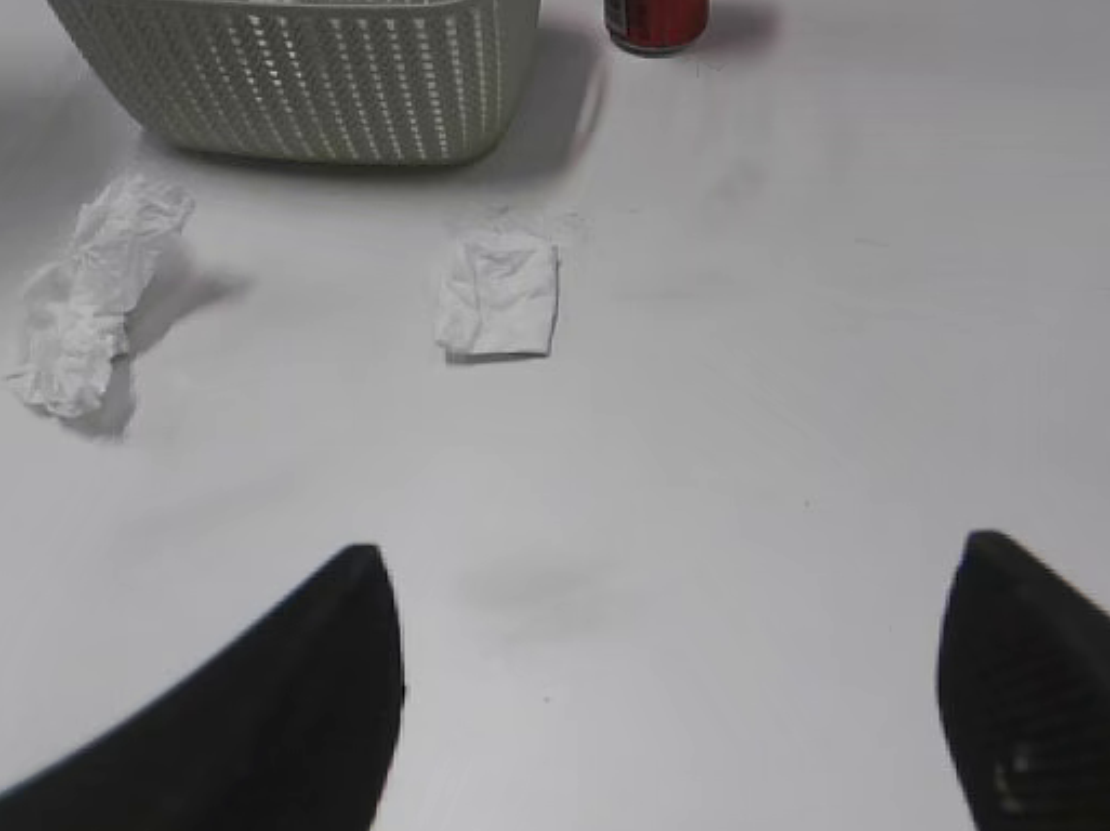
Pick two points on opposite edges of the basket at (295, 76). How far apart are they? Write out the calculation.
Real size ≈ 19.2 cm
Edges: (76, 45), (531, 45)
Apparent size = 531 - 76 = 455 px
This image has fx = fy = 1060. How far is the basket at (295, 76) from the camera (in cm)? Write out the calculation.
Depth = focal length × real size / apparent size = 1060 × 19.2 / 455 = 44.7 cm
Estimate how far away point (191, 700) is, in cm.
8.6
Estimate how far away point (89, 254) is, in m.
0.425
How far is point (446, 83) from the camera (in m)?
0.451
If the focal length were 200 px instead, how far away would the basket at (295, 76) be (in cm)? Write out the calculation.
Depth = focal length × real size / apparent size = 200 × 19.2 / 455 = 8.4 cm
